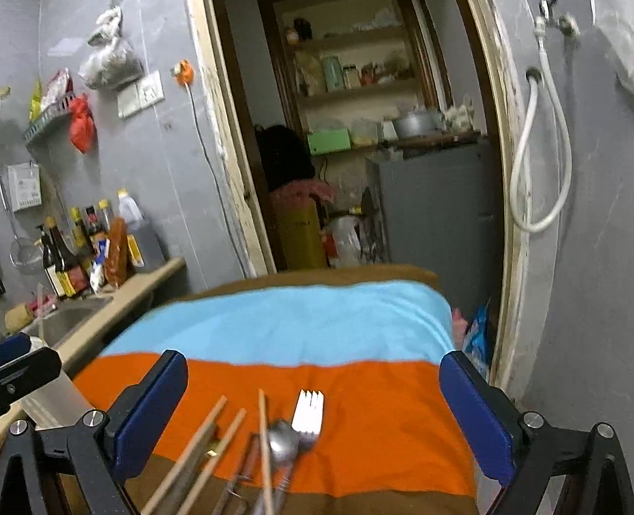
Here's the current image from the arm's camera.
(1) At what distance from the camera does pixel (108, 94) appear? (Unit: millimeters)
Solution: 681 millimeters
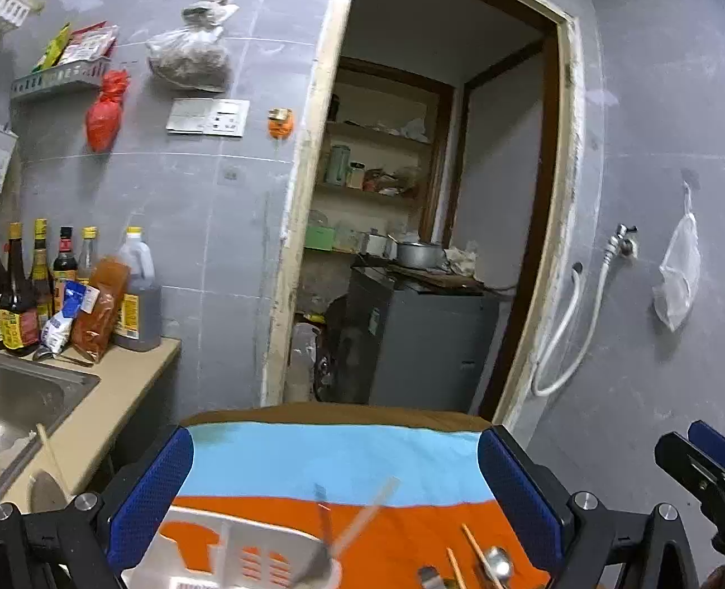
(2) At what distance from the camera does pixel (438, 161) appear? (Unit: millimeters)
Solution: 1964 millimeters
